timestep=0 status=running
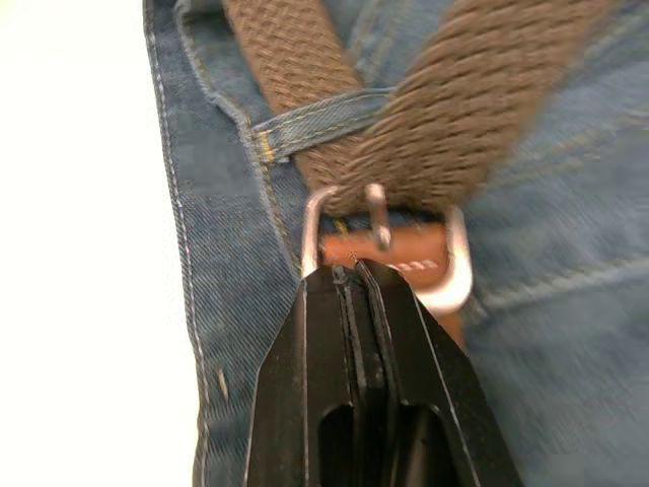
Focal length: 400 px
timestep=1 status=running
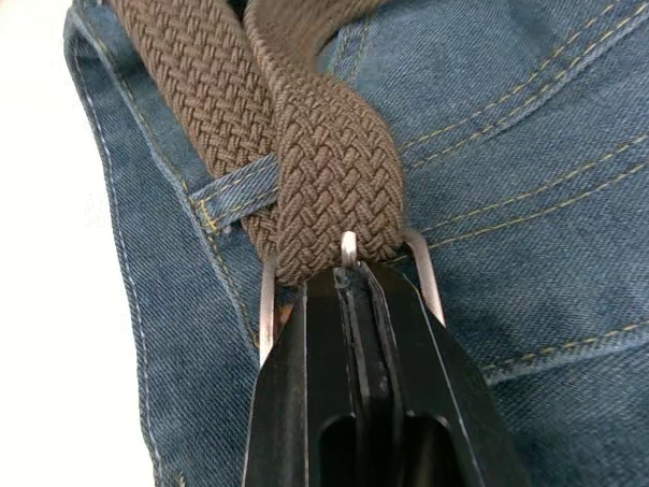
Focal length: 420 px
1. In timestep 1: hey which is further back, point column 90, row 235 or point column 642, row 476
Comparing point column 90, row 235 with point column 642, row 476, the object at greater depth is point column 90, row 235.
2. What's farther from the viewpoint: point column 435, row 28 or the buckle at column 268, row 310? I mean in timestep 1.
Of point column 435, row 28 and the buckle at column 268, row 310, the more distant from the viewpoint is point column 435, row 28.
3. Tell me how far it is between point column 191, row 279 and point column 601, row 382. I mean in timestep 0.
The distance from point column 191, row 279 to point column 601, row 382 is 4.3 inches.
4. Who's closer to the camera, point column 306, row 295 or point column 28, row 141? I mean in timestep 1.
In the comparison between point column 306, row 295 and point column 28, row 141, the closer to the camera is point column 306, row 295.
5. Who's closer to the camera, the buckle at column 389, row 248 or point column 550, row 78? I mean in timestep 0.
When the buckle at column 389, row 248 and point column 550, row 78 are compared by distance to the camera, the closer is point column 550, row 78.
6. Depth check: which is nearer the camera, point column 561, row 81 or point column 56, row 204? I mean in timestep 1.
Comparing point column 561, row 81 with point column 56, row 204, the nearer to the camera is point column 561, row 81.
